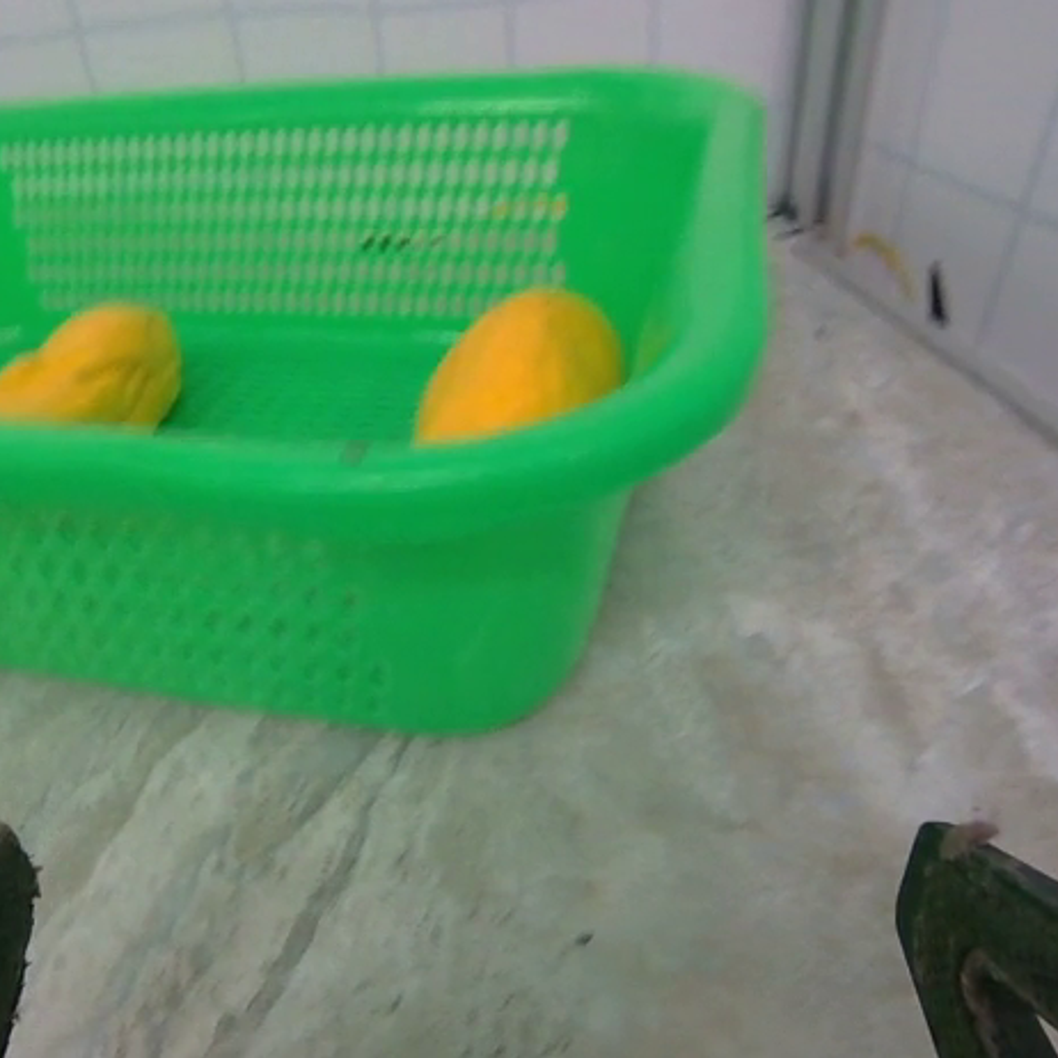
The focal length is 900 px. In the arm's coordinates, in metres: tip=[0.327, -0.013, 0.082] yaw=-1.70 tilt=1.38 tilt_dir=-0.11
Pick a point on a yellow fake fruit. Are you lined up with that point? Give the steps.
Yellow fake fruit: pixel (541, 356)
Going straight down, the gripper lands: below the image
Error right in the image ≈ 0.020 m
Error up in the image ≈ 0.168 m
Image right, in the arm's axes = (cos(yaw), sin(yaw)) = (cos(-1.70), sin(-1.70)) = (-0.129, -0.992)
Image up, in the arm's axes = (-sin(yaw), cos(yaw)) = (0.992, -0.129)
Move = error right × image right + error up × image up = 0.020 × (-0.129, -0.992) + 0.168 × (0.992, -0.129) = (0.164, -0.042) m
Target = tip + move = (0.327, -0.013) + (0.164, -0.042) = (0.491, -0.055) m
Length of the move = √(0.164² + (-0.042)²) = 0.169 m
Lined up (within 0.02 m)? 0.169 ≥ 0.02, so no
